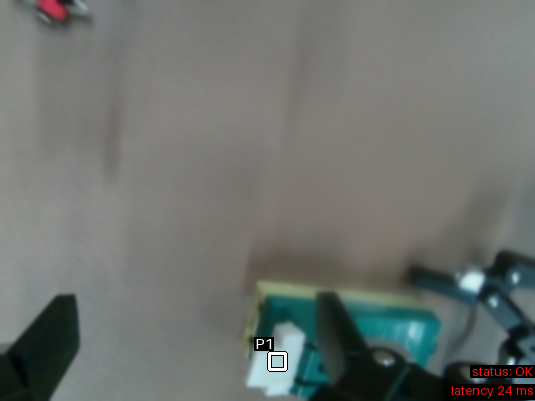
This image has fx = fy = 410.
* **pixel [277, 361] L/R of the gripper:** right
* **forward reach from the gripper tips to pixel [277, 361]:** 3.6 centimetres
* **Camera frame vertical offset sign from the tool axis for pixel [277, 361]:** down
